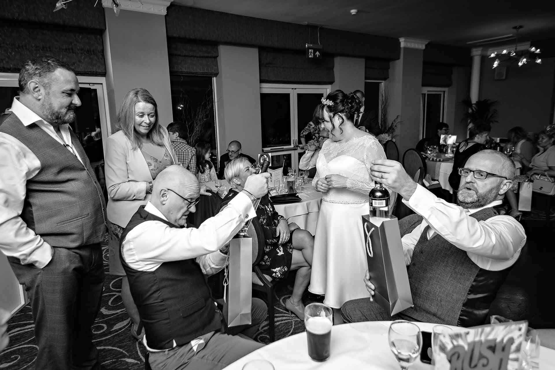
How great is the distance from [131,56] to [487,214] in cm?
451

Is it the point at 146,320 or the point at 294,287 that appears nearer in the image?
the point at 146,320

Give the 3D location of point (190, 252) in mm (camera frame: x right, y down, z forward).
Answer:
(-325, 250, 1314)

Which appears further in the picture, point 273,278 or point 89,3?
point 89,3

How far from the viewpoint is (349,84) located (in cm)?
722

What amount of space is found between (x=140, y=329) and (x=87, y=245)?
0.52 meters

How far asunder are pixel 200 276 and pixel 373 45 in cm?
712

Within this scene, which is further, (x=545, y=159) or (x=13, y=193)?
(x=545, y=159)

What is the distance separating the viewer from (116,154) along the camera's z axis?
2.25 meters

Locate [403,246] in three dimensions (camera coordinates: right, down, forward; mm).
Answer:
(653, 319, 1813)

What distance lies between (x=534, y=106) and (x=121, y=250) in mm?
10905

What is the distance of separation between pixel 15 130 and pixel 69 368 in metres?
1.16

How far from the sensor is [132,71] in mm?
4574

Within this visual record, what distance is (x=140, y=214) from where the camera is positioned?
4.71 ft

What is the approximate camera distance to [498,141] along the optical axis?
6.71 metres

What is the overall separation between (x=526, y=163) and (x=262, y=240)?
5.30 m

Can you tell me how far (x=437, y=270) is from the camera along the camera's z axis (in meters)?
1.54

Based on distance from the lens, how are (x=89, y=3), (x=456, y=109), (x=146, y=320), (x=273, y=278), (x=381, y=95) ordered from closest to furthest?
1. (x=146, y=320)
2. (x=273, y=278)
3. (x=89, y=3)
4. (x=381, y=95)
5. (x=456, y=109)

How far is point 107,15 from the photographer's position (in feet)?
14.2

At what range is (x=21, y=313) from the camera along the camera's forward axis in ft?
9.41

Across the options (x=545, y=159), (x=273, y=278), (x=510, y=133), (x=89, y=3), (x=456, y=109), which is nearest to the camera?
(x=273, y=278)

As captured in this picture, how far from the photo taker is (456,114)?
980cm

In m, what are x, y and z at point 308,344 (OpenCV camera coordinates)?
(0.09, 0.46, 1.03)
